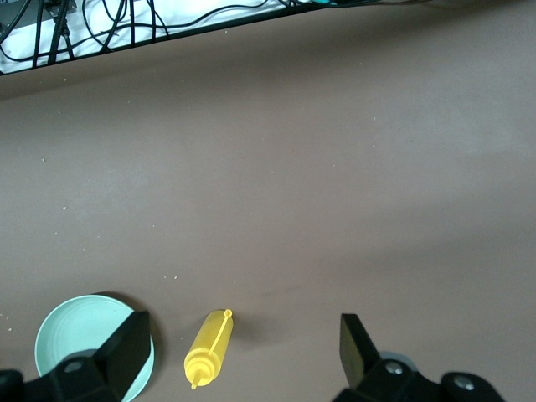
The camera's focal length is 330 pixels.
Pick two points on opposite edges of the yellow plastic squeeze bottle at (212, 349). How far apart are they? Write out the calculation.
Physical size ≈ 4.6 cm
Opposite edges: (193, 344), (225, 353)
Size in the image = √((225 − 193)² + (353 − 344)²) = 33 px
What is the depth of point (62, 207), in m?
0.548
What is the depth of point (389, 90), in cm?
53.4
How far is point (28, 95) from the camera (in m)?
0.542
